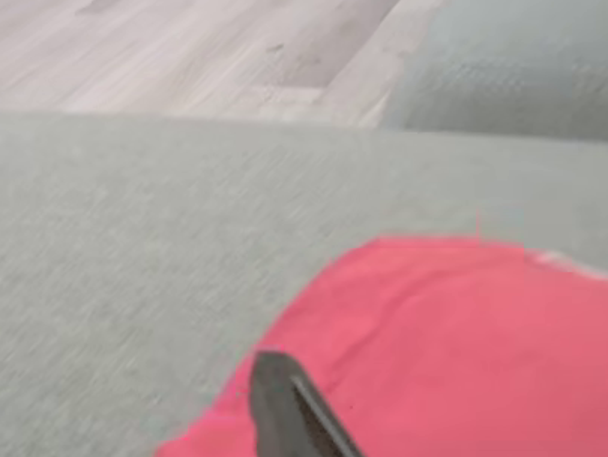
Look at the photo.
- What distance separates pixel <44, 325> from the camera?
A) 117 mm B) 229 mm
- B
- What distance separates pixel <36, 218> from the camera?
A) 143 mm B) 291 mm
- B
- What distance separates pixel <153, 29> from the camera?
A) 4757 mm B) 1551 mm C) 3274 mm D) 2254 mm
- B
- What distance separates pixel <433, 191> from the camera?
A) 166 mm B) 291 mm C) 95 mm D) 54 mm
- B
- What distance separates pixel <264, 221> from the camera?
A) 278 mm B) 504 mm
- A
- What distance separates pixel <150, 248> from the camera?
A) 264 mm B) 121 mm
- A
